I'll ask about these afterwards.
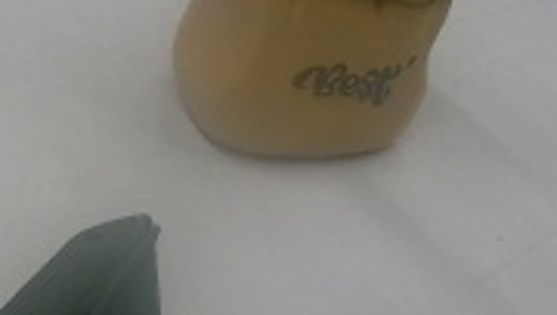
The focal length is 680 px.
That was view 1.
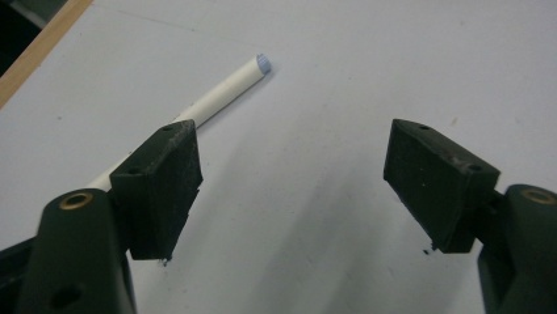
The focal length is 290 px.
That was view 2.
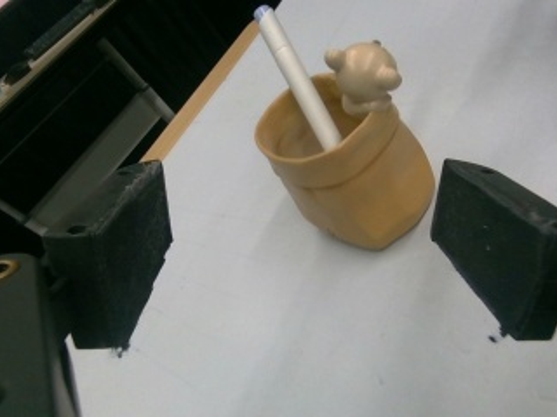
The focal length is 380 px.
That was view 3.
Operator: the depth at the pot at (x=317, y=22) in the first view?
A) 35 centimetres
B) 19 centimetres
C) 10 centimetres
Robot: B
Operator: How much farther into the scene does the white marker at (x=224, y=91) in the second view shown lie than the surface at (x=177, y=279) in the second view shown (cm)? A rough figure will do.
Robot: 3 centimetres.
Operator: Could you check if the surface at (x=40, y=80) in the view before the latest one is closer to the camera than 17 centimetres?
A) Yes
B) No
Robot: B
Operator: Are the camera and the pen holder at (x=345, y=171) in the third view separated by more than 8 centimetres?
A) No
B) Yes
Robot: B
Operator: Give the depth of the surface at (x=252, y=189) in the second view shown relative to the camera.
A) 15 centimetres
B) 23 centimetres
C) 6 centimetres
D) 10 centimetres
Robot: A
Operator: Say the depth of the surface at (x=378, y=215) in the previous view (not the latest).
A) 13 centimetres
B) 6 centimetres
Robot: A
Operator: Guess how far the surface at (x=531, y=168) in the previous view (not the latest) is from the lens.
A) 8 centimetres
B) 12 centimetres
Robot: B
